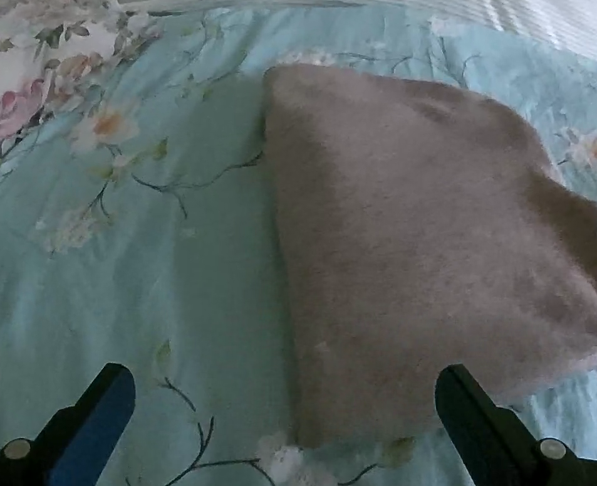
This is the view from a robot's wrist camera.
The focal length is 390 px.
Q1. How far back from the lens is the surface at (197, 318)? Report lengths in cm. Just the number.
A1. 23.7

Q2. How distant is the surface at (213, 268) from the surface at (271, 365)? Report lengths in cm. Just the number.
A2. 8.3

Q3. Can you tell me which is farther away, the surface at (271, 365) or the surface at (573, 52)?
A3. surface at (573, 52)

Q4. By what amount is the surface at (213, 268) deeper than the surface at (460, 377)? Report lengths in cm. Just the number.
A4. 16.0

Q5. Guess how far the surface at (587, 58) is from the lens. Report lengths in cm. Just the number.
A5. 49.2

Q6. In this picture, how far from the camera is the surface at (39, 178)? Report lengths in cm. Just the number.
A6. 33.4

